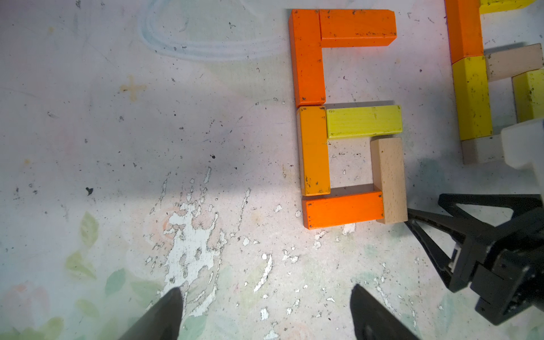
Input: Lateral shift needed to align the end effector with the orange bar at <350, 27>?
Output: 8.8 centimeters to the right
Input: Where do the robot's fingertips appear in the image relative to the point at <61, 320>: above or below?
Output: above
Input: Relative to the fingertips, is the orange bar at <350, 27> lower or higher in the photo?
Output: higher
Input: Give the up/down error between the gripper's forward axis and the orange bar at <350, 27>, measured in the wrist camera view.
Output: 13.3 centimeters up
